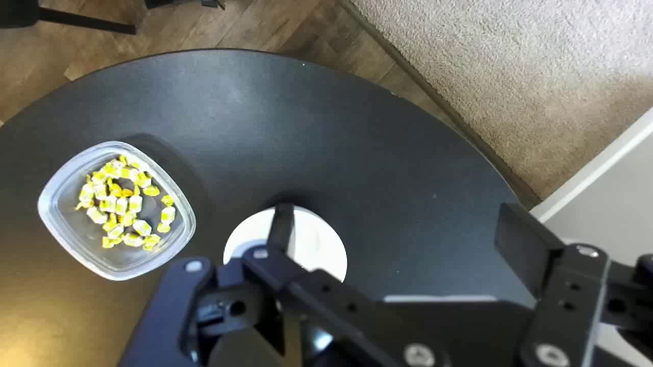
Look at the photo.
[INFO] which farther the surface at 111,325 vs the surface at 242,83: surface at 111,325
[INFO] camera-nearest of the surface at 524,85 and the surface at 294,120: surface at 294,120
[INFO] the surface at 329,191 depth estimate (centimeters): 55.1
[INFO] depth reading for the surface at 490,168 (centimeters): 54.1
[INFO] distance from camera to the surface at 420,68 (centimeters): 124.4
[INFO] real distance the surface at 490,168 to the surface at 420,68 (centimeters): 79.5
